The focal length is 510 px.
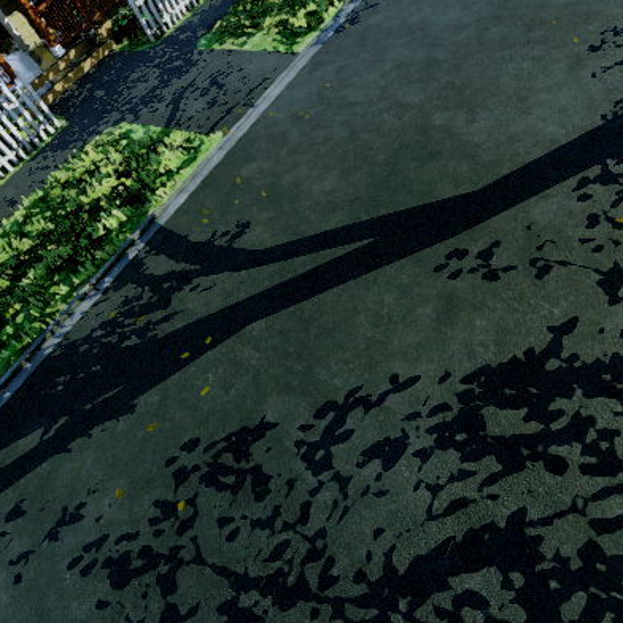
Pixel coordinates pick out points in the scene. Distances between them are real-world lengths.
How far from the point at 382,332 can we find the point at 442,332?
0.53 meters

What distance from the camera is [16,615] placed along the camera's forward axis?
4144 millimetres

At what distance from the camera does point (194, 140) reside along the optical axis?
7.91 metres

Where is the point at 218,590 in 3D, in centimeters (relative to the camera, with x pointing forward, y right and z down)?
(378, -69, 204)

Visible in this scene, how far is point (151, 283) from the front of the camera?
6.15 meters

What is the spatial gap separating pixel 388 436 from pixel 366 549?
0.84 meters

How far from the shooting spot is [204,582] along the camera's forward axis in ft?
12.6

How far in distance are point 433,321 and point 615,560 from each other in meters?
2.11

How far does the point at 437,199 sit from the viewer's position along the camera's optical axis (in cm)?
545

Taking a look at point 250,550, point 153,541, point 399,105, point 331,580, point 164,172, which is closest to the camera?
point 331,580

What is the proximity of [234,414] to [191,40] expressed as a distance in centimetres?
880

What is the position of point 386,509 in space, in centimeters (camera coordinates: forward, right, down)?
(376, 54, 143)

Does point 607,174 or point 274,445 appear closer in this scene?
point 274,445

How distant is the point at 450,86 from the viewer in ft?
21.7

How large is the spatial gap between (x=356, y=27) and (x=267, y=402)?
695 cm

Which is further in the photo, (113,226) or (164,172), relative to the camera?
(164,172)

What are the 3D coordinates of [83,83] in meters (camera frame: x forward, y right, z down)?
(10.65, -4.94, -4.94)

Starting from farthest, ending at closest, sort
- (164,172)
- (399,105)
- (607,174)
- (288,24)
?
(288,24)
(164,172)
(399,105)
(607,174)

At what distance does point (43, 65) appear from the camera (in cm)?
1087

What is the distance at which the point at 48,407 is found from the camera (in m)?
5.44

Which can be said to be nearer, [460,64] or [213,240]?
[213,240]

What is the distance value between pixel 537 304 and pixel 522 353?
0.50 metres

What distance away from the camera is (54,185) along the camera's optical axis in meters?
8.34
